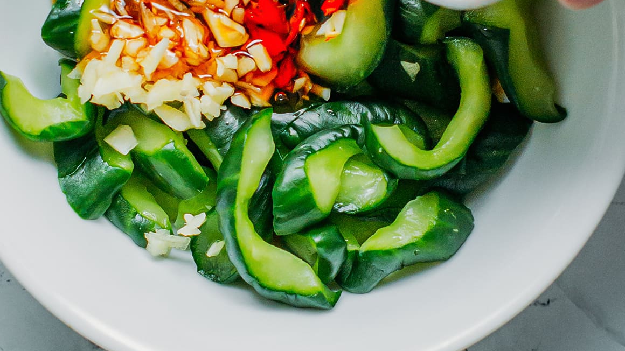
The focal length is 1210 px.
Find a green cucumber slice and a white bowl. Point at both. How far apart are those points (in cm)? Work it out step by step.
Green cucumber slice: pixel (243, 234), depth ≈ 37.8 cm
White bowl: pixel (102, 255), depth ≈ 40.3 cm
Difference across the image ≈ 4.9 cm
Depth difference = 40.3 - 37.8 = 2.5 cm
Distance = √(difference across the image² + depth difference²) = √(4.9² + 2.5²) = 5.5 cm
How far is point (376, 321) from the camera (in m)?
0.391
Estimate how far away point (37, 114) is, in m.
0.393
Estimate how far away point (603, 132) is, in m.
0.379
